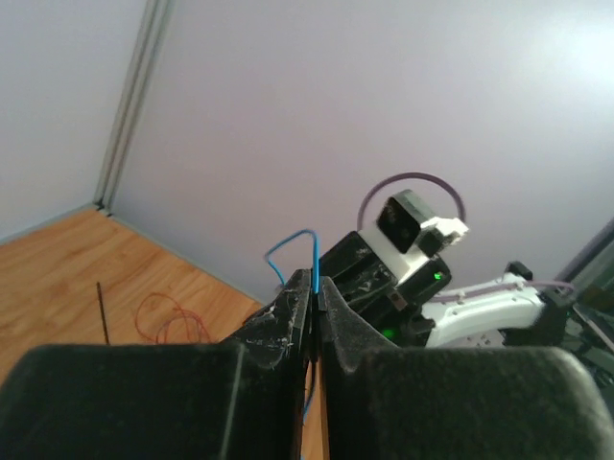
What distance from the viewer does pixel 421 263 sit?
33.0cm

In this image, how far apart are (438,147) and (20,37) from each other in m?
0.71

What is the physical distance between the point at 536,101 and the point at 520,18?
0.14 metres

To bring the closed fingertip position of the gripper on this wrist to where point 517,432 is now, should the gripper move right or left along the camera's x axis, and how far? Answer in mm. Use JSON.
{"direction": "right", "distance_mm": 17}

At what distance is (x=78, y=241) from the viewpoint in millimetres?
770

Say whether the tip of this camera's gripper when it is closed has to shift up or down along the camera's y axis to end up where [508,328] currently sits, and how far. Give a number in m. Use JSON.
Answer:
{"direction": "down", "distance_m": 0.116}

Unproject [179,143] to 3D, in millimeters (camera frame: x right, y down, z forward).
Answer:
(-305, -207, 856)

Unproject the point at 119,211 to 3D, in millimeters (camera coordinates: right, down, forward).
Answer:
(-497, -57, 956)

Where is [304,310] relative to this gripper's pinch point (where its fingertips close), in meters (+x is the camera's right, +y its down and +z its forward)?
(-0.002, 0.003, -0.045)

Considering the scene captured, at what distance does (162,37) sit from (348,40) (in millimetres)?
390

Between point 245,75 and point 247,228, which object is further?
point 247,228

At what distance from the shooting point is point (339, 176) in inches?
31.85

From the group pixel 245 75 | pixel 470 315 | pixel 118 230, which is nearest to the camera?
pixel 470 315

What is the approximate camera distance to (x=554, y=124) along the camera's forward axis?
688 millimetres

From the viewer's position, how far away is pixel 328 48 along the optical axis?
2.361 feet

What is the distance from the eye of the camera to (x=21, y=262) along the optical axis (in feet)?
2.17

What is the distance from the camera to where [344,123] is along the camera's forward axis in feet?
2.51

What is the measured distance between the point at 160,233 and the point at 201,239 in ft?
0.38

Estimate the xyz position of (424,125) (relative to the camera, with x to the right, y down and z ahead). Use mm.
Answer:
(219, -213, 734)

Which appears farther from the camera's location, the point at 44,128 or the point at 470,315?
the point at 44,128

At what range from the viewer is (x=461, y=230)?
1.064 ft

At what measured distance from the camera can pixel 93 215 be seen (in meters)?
0.86

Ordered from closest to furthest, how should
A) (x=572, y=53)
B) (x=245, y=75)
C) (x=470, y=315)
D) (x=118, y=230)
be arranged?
1. (x=470, y=315)
2. (x=572, y=53)
3. (x=245, y=75)
4. (x=118, y=230)

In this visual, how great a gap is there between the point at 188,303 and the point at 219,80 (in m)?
0.47

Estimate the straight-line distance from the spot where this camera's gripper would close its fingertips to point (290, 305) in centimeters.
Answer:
4.5

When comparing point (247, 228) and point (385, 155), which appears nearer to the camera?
point (385, 155)

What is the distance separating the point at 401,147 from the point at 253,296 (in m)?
0.52
